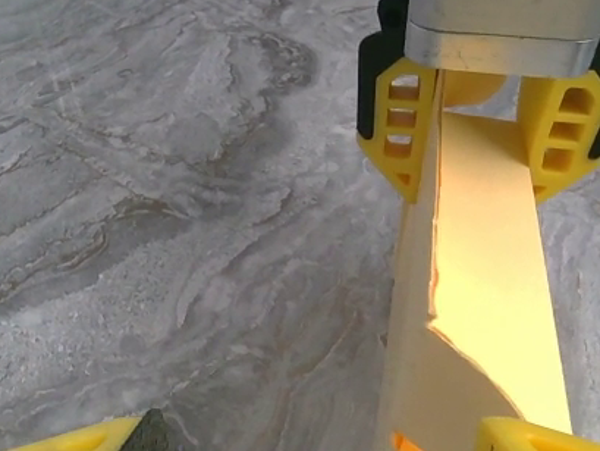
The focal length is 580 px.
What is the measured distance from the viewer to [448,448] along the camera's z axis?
0.12 meters

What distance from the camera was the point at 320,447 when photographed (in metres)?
0.23

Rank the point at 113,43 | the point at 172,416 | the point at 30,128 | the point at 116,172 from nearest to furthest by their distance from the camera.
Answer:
1. the point at 172,416
2. the point at 116,172
3. the point at 30,128
4. the point at 113,43

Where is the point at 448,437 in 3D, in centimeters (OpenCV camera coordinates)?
(3.2, 4.6, 12.3)

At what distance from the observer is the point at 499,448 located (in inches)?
3.16

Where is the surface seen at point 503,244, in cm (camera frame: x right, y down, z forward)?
(5.7, 0.5, 16.1)

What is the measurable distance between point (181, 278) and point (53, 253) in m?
0.07

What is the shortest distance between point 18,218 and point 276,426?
0.673ft

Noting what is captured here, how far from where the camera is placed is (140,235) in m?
0.33

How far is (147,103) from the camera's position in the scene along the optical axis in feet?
1.45

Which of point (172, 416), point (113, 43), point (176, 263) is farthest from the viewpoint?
point (113, 43)

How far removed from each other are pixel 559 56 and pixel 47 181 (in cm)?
32.5

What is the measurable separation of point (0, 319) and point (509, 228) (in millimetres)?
243

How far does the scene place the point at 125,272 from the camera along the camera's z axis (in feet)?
1.01

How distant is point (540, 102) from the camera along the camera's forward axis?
197 millimetres

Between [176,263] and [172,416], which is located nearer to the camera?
[172,416]

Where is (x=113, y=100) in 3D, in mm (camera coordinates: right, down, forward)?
(-142, -95, 442)

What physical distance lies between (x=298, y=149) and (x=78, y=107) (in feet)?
0.57

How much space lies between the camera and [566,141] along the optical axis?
19.7 cm

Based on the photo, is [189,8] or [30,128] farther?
[189,8]

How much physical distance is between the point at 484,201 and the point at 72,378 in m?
0.20

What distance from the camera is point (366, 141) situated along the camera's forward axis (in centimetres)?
21.0

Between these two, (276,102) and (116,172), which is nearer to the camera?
(116,172)
